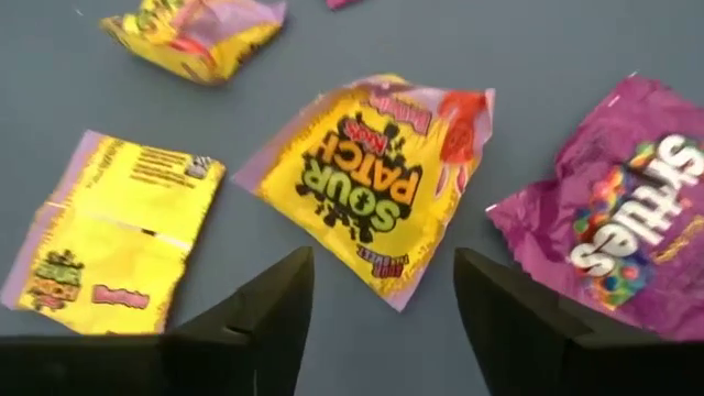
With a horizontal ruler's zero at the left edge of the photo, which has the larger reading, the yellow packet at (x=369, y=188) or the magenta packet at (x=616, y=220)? the magenta packet
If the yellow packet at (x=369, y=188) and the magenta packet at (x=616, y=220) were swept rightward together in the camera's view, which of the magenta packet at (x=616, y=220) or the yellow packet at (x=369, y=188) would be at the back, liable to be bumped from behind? the yellow packet
